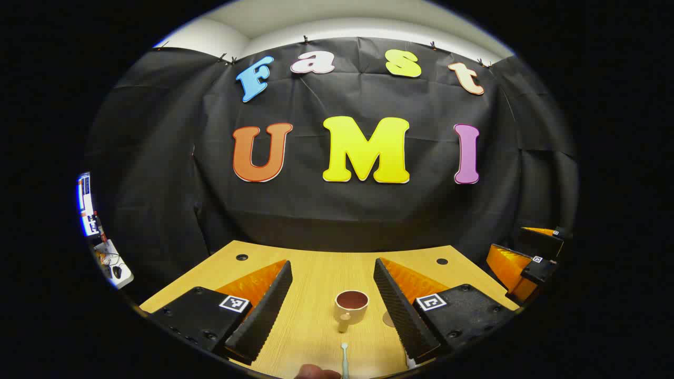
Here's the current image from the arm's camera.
Q1. Tell me which of pixel (460,165) and the wooden desktop at (316,284) sits nearer to the lens.
A1. the wooden desktop at (316,284)

